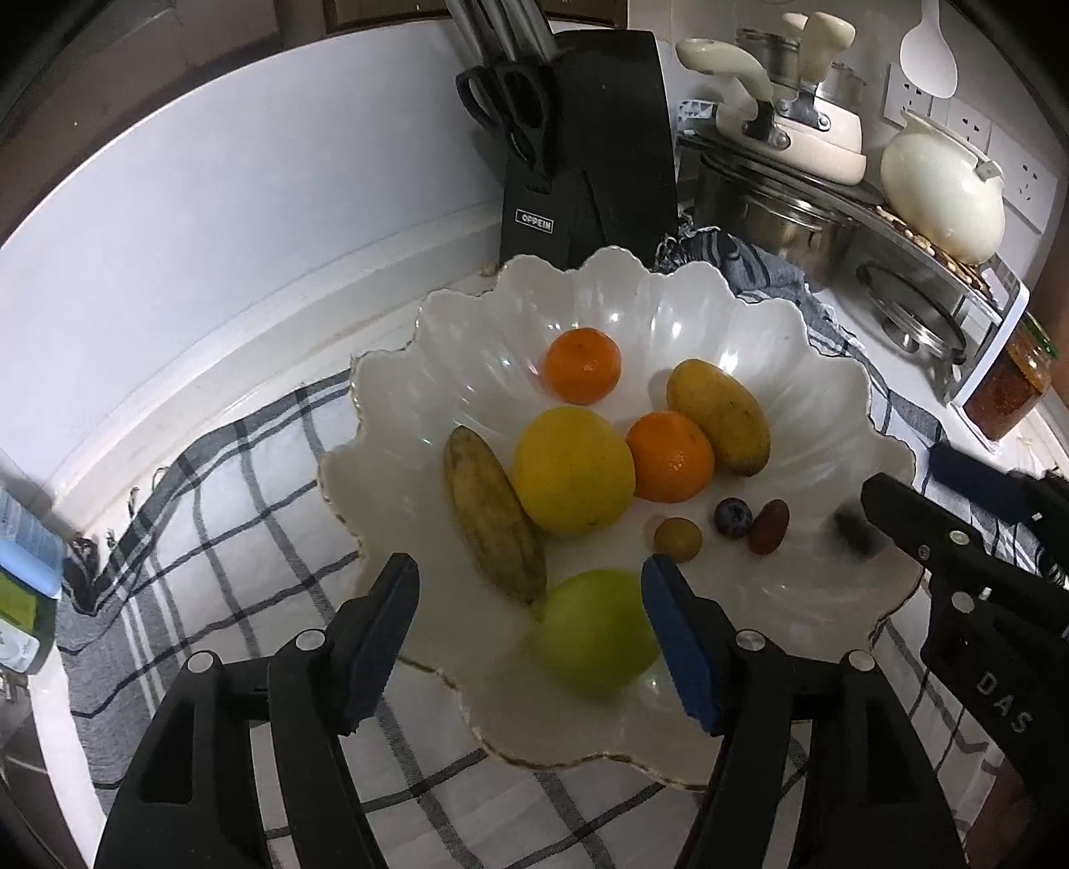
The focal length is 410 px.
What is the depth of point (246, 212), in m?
0.203
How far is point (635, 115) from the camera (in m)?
0.212
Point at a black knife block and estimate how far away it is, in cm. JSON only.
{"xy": [588, 146], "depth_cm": 21.3}
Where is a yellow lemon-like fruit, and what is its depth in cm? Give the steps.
Pixel: (573, 468)
Opposite edges: (543, 412), (601, 529)
Span in the image = √((601 - 543)² + (529 - 412)²) = 131 px
Real span ≈ 5.7 cm
Depth = focal length · real span / span in the image = 410 · 5.7 / 131 = 17.8 cm
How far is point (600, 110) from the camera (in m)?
0.195
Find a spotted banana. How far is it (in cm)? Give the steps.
Pixel: (492, 513)
Opposite edges: (461, 534), (519, 502)
Span in the image = √((519 - 461)² + (534 - 502)²) = 66 px
Real span ≈ 3.0 cm
Depth = focal length · real span / span in the image = 410 · 3.0 / 66 = 18.6 cm
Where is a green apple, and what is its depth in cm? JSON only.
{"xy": [594, 633], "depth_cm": 13.1}
